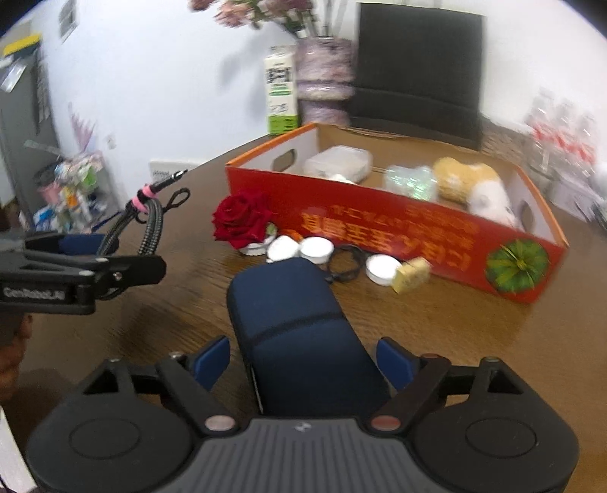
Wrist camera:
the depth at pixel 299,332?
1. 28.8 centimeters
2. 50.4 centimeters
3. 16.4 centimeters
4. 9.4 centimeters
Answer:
3. 16.4 centimeters
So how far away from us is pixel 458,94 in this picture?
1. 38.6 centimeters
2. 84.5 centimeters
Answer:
1. 38.6 centimeters
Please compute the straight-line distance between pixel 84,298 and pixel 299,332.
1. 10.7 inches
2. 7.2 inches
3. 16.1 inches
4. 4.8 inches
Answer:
4. 4.8 inches
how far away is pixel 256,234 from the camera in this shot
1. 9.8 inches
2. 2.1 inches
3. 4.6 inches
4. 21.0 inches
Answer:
1. 9.8 inches
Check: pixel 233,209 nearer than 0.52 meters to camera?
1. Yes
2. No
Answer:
1. Yes
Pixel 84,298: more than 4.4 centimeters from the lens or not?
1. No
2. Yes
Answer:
2. Yes
